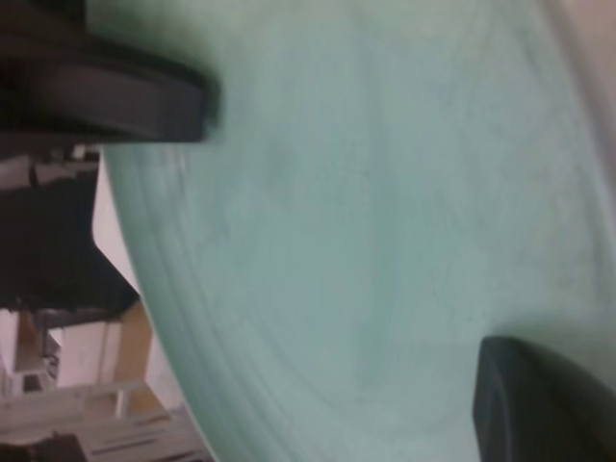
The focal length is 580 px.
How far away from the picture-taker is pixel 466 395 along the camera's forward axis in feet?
0.458

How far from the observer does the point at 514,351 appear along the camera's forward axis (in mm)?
115

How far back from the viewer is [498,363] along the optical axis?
0.112 metres

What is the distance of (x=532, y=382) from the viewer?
0.104m

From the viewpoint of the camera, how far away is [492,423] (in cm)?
11.2

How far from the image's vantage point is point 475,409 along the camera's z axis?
126 mm

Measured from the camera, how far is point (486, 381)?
0.386 ft

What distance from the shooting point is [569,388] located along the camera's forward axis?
11.9 cm

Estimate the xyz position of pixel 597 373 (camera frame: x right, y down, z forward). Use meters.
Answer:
(0.055, 0.026, 0.110)

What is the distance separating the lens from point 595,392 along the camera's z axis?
0.111 meters
